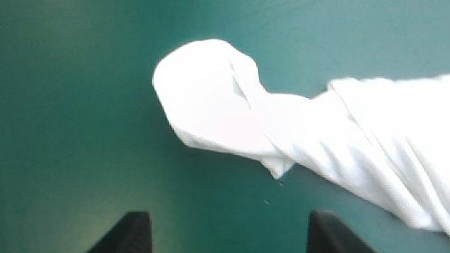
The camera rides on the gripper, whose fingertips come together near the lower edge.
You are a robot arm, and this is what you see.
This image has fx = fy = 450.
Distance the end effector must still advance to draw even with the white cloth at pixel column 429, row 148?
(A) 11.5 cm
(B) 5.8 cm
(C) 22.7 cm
(A) 11.5 cm
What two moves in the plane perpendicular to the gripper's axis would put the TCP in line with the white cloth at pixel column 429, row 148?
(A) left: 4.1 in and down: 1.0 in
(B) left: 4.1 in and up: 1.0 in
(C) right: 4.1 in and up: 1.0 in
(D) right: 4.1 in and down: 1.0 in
(D) right: 4.1 in and down: 1.0 in
